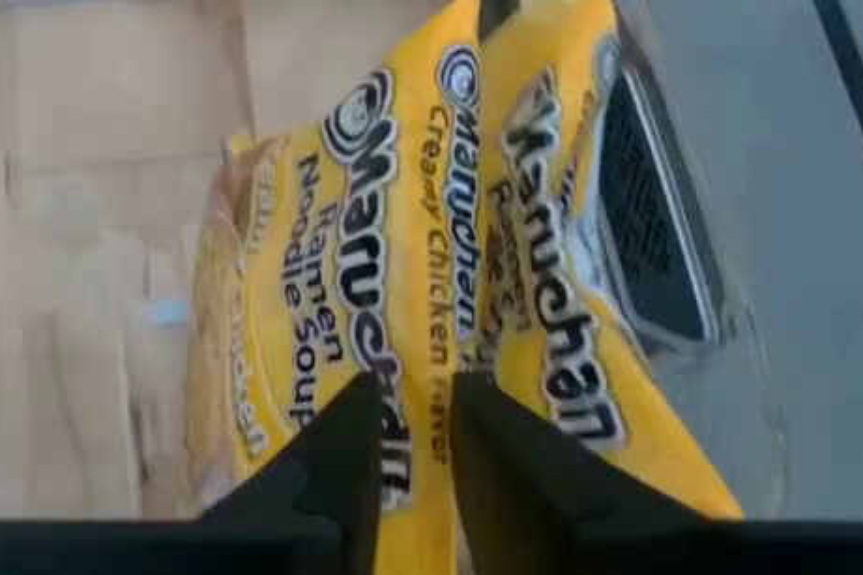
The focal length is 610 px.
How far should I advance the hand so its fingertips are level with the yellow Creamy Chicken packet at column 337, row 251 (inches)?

about 1.3 inches

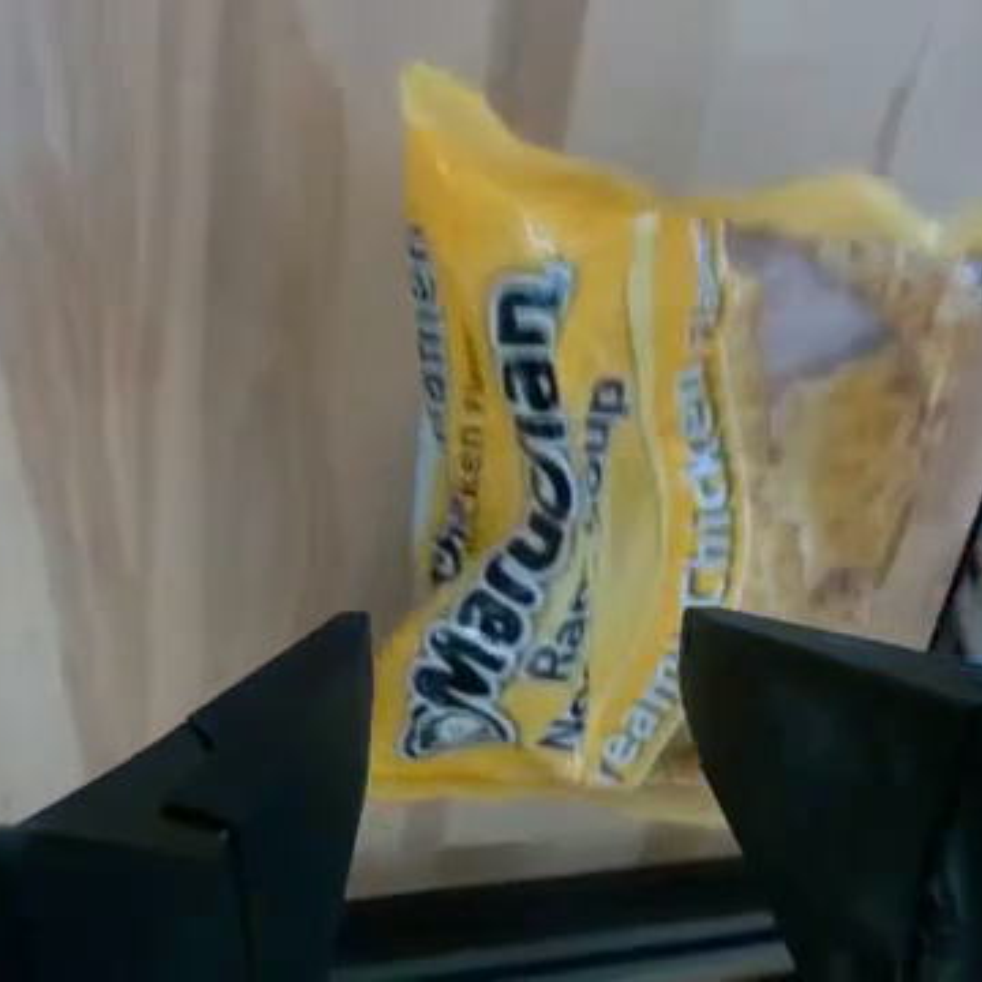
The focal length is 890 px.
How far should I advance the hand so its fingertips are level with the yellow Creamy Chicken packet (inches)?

about 1.5 inches

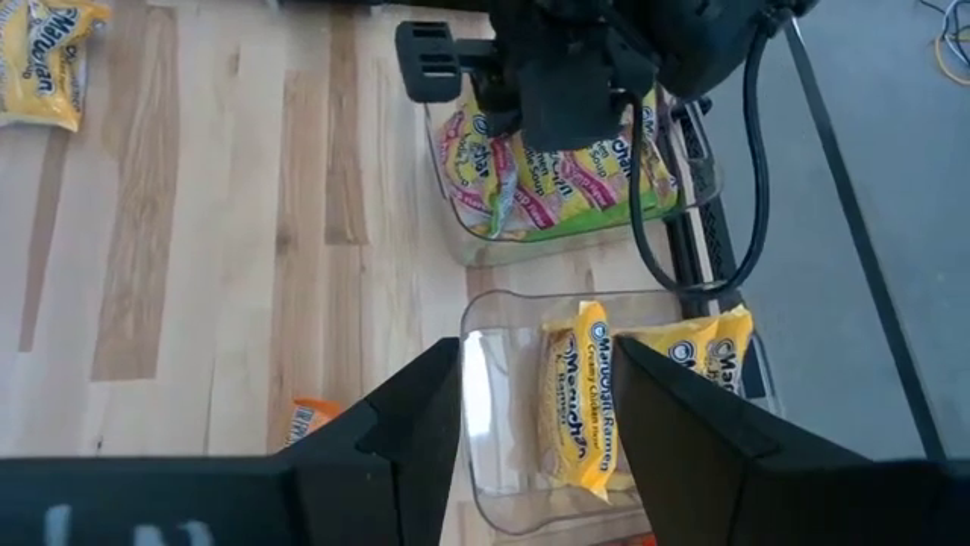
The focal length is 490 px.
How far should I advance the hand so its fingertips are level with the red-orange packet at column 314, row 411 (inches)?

about 8.9 inches

